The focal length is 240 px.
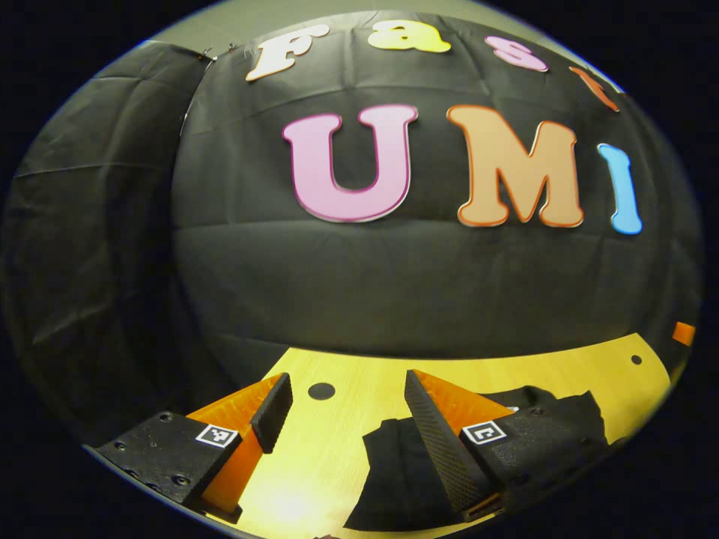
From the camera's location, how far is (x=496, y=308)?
0.464m

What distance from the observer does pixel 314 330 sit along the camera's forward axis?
559 mm

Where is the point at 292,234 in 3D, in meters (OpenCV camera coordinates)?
(-0.151, -0.090, 0.517)

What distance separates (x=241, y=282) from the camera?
564 mm

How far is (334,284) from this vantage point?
524mm

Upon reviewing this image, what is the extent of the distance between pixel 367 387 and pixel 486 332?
308 mm

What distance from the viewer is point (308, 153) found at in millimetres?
466

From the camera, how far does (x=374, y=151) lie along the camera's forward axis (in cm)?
43.6

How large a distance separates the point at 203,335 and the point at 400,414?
0.666 m

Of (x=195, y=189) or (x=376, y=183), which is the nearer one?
(x=376, y=183)

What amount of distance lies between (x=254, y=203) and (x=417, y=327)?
51.3 cm

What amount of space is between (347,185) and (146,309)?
66.0 centimetres

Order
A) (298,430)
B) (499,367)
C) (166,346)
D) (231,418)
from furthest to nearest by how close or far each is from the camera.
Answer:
(166,346) > (499,367) > (298,430) > (231,418)

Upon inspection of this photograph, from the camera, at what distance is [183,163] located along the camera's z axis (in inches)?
20.83

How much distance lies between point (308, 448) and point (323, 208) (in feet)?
1.691

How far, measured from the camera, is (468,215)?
42.5cm

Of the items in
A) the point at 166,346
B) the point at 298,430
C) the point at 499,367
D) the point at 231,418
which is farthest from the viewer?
the point at 166,346

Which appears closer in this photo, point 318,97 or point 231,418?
point 231,418

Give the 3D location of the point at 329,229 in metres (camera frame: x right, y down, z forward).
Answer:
(-0.063, -0.098, 0.499)

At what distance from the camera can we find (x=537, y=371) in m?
0.363

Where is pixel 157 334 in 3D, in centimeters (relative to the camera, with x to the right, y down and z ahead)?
(-59.4, 21.7, 48.6)

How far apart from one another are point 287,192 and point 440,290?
1.376 ft
